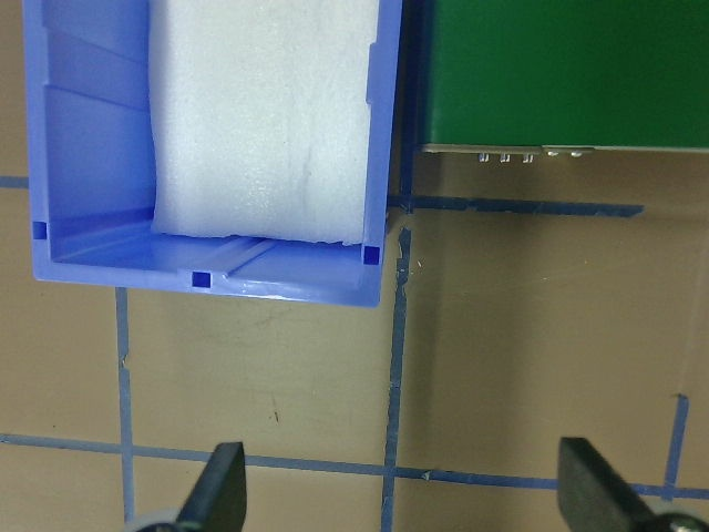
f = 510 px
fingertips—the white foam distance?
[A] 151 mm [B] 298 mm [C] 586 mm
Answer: B
